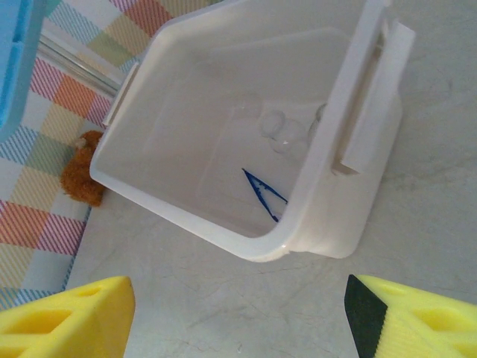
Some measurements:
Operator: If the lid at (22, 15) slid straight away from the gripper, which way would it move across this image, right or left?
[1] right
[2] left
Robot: [2] left
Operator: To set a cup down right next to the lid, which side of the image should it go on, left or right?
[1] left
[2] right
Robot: [1] left
